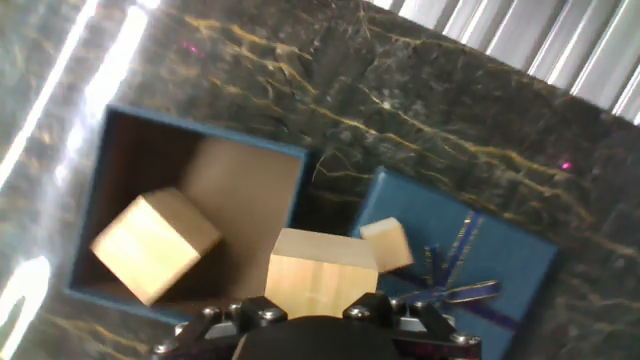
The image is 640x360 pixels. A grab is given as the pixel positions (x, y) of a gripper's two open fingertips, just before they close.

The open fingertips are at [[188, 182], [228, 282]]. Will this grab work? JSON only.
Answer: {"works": false, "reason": "slips"}

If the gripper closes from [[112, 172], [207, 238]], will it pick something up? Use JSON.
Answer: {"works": false, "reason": "finger_hits_object"}

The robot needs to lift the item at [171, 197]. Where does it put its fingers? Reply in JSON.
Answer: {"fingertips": [[112, 213], [206, 281]]}

